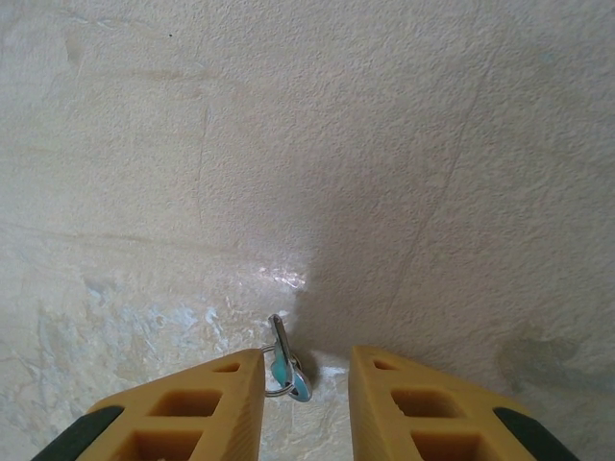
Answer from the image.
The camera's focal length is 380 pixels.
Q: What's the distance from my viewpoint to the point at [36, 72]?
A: approx. 11.4 centimetres
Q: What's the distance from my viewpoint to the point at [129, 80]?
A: approx. 10.0 centimetres
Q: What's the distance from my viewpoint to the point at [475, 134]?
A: approx. 7.1 centimetres
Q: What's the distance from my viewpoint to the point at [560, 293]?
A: approx. 7.3 centimetres
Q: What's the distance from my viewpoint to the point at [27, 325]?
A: approx. 16.3 centimetres
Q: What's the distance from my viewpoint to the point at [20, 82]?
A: approx. 11.8 centimetres
